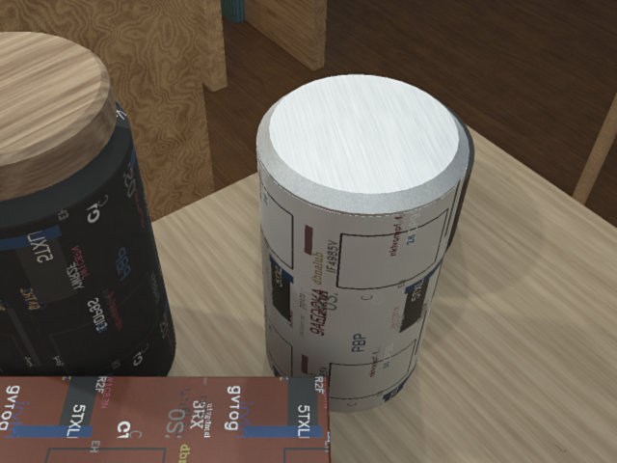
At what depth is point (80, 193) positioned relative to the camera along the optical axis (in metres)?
0.185

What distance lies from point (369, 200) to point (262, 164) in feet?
0.117

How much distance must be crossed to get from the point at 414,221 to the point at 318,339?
2.54 inches

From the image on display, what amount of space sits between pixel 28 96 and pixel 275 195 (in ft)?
0.242

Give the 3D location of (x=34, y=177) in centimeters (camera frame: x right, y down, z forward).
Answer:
(-7.1, -1.4, 17.3)

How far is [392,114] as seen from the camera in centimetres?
20.9

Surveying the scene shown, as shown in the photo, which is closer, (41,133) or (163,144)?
(41,133)

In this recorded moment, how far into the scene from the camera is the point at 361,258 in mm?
198

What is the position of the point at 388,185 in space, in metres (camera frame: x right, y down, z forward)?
(0.022, -0.013, 0.187)

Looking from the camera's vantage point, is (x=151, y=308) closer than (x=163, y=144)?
Yes

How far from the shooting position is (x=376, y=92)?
217mm

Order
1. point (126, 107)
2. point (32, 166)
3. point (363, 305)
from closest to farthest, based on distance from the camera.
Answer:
point (32, 166)
point (363, 305)
point (126, 107)

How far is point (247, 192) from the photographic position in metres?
0.360

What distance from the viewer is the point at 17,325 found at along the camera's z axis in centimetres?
20.8

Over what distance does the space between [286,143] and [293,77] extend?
1.723 meters

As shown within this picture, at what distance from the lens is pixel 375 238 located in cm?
19.2

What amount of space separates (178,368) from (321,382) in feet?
0.280

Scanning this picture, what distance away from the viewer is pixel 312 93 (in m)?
0.216

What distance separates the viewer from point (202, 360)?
28.8 cm

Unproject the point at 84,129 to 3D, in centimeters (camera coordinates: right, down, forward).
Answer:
(-6.0, -2.7, 17.8)

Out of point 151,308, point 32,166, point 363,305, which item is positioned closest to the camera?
point 32,166

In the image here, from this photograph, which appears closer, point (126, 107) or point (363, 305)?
point (363, 305)

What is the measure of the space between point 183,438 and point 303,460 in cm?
3.8
